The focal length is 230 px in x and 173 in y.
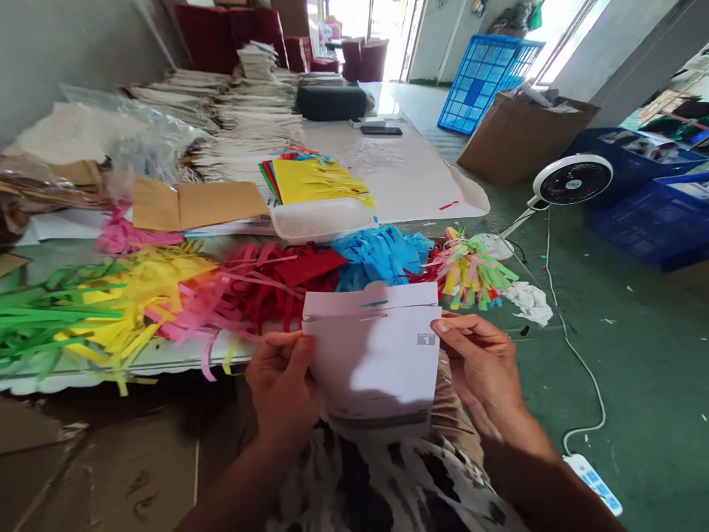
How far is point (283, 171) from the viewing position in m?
0.488

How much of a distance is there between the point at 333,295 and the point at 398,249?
0.261 metres

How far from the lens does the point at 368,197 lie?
594mm

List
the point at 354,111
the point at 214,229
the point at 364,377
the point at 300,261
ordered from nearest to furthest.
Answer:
1. the point at 364,377
2. the point at 300,261
3. the point at 214,229
4. the point at 354,111

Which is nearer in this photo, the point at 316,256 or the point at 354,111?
the point at 316,256

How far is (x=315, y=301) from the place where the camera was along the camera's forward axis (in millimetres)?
228

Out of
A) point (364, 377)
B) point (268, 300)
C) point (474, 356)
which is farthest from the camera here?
point (268, 300)

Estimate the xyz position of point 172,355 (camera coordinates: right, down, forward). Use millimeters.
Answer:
(-272, 177, 345)

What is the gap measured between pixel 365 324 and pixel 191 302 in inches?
11.29

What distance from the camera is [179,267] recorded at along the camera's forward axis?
38.1cm

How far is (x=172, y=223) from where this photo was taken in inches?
16.86

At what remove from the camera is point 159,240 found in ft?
1.559

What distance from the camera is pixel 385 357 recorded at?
0.880ft

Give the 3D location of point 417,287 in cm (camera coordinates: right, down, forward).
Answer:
(6.6, 2.9, 24.3)

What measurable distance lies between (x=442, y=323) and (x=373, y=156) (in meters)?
0.752

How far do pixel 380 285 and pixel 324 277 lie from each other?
0.221 meters

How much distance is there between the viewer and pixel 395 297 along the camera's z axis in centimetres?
24.2

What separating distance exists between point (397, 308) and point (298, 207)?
0.359m

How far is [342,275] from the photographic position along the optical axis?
0.438 m

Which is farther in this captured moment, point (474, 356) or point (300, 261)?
point (300, 261)

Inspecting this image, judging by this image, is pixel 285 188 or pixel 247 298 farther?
pixel 285 188

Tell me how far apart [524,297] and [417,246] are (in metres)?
0.226

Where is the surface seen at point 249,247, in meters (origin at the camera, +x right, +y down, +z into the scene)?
(-0.214, -0.049, 0.471)
